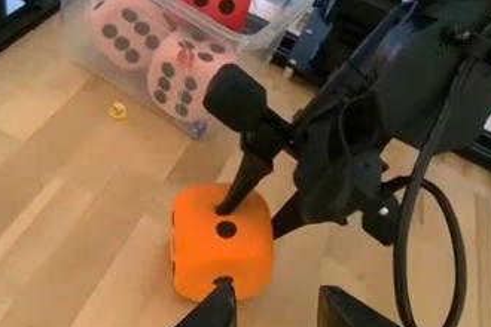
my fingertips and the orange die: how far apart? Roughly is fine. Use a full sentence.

Measured at the fingertips, my distance to the orange die is 27 centimeters.

